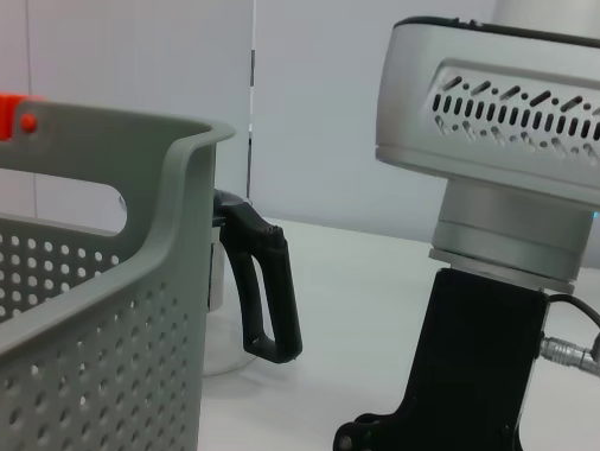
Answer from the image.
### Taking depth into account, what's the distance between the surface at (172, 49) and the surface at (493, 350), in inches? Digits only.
27.7

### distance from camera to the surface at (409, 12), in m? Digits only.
0.818

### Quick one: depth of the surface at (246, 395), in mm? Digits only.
485

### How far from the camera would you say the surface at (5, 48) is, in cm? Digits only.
79.8

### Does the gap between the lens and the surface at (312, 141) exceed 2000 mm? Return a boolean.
False

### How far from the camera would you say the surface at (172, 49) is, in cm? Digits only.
87.8

